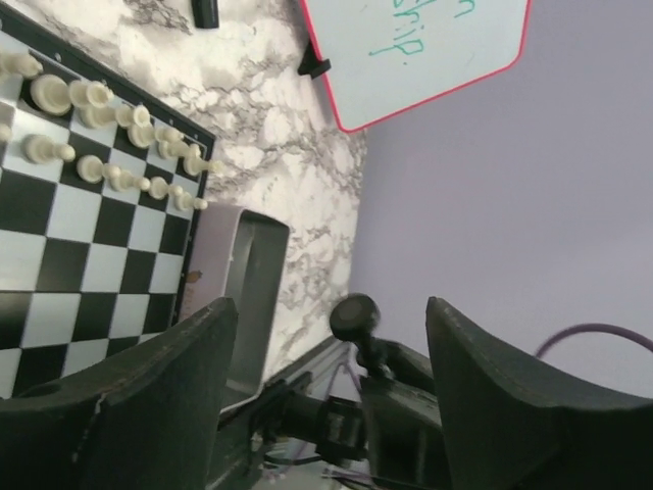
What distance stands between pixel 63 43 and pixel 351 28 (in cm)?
36.2

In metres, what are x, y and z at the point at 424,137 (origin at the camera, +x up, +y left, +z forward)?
(0.214, -0.198, 0.874)

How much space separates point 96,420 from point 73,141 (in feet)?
0.807

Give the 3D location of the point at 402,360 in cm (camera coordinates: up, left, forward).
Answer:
(-4.5, -3.0, 17.0)

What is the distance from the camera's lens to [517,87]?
810 mm

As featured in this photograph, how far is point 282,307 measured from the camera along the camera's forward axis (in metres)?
0.625

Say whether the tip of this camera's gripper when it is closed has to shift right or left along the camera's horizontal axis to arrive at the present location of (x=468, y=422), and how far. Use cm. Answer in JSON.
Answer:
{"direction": "right", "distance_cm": 3.0}

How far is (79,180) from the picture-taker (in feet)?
0.903

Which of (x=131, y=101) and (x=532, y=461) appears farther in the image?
(x=131, y=101)

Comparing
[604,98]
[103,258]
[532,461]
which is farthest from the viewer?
[604,98]

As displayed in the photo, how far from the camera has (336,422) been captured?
2.011 ft

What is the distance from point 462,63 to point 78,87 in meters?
0.541

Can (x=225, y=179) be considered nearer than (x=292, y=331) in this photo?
Yes

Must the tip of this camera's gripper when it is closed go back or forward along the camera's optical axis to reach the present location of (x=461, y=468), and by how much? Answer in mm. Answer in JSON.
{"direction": "back", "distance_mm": 49}

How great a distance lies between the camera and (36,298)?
0.261 meters

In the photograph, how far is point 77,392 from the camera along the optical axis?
0.073 metres

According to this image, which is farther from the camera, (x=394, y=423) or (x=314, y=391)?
(x=314, y=391)

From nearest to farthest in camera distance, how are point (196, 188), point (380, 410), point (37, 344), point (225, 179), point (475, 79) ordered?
point (380, 410)
point (37, 344)
point (196, 188)
point (225, 179)
point (475, 79)

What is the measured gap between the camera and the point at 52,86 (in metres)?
0.241

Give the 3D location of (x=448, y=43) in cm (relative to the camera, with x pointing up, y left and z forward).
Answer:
(27.4, -16.6, 59.3)

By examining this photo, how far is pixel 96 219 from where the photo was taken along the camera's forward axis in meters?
0.291

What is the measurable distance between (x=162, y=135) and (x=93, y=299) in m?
0.118

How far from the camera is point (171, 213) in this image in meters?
0.358

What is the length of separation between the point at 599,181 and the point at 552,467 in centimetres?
86.1

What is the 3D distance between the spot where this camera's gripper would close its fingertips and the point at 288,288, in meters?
0.491

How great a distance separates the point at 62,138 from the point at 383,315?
29.08 inches

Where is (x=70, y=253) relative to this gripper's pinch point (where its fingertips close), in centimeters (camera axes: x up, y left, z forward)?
(1.5, 15.8, 12.9)
